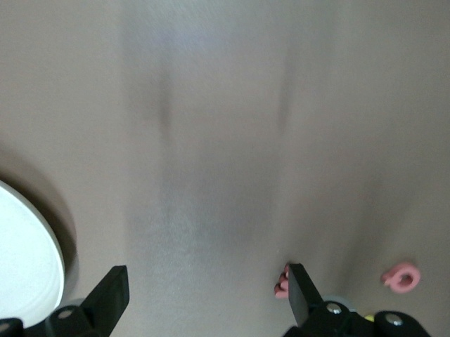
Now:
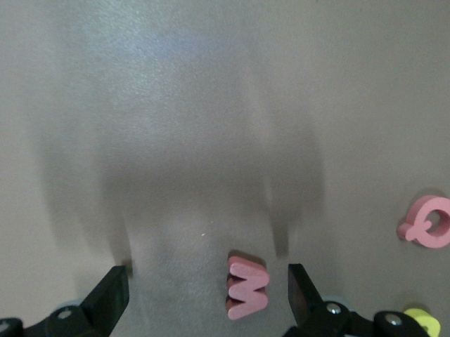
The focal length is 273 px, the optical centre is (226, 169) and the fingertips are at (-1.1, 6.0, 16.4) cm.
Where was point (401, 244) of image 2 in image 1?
[381, 285]
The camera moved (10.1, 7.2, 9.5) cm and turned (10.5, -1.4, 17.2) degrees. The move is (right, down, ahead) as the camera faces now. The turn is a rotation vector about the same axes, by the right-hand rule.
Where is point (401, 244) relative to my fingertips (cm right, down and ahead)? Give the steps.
In image 1: (381, 285)
Lens distortion: small
Corrected for the turn = (381, 285) rotated by (-10.5, 1.4, -17.2) degrees = (442, 291)
Parallax in y = 291 - 244 = 47 px
Pixels from centre = 291 - 169 = 122 px
Depth = (focal length * move down - pixels from centre * move ahead) / parallax = (273 * 7.2 - 122 * 9.5) / 47 = (1965.6 - 1159) / 47 = 806.6 / 47 = 17.2 cm
Right of the camera ~ 11.2 cm
Down from the camera ~ 4.8 cm
Offset = (right, down, depth) - fingertips = (11.2, 4.8, 17.2) - (-1.1, 6.0, 16.4) = (12.3, -1.2, 0.8) cm
Is that point where the fingertips would close? no
